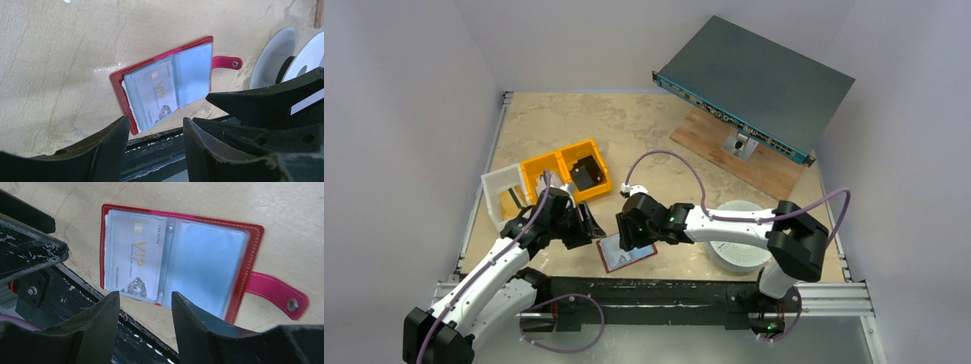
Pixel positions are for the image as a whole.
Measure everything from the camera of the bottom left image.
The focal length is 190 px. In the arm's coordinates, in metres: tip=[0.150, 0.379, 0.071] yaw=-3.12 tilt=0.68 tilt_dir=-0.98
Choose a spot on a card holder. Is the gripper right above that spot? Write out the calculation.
Card holder: at (180, 258)
Going straight down, the gripper lands at: (164, 278)
Gap right in the picture ≈ 0.016 m
Gap up in the picture ≈ 0.024 m
Picture right, in the arm's axes = (cos(yaw), sin(yaw)) = (cos(-3.12), sin(-3.12)) = (-1.000, -0.022)
Picture up, in the arm's axes = (-sin(yaw), cos(yaw)) = (0.022, -1.000)
Move = gap right * picture right + gap up * picture up = 0.016 * (-1.000, -0.022) + 0.024 * (0.022, -1.000) = (-0.015, -0.024) m
New position = tip + move = (0.150, 0.379) + (-0.015, -0.024) = (0.135, 0.355) m
Distance to move = sqrt((-0.015)^2 + (-0.024)^2) = 0.028 m
Lined up (within 0.02 m)? 0.028 >= 0.02, so no
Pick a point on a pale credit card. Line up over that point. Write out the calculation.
Pale credit card: at (137, 262)
Going straight down, the gripper lands at: (164, 278)
Gap right in the picture ≈ -0.029 m
Gap up in the picture ≈ 0.016 m
Picture right, in the arm's axes = (cos(yaw), sin(yaw)) = (cos(-3.12), sin(-3.12)) = (-1.000, -0.022)
Picture up, in the arm's axes = (-sin(yaw), cos(yaw)) = (0.022, -1.000)
Move = gap right * picture right + gap up * picture up = -0.029 * (-1.000, -0.022) + 0.016 * (0.022, -1.000) = (0.029, -0.015) m
New position = tip + move = (0.150, 0.379) + (0.029, -0.015) = (0.179, 0.364) m
Distance to move = sqrt(0.029^2 + (-0.015)^2) = 0.033 m
Lined up to begin with (within 0.02 m)? 0.033 >= 0.02, so no
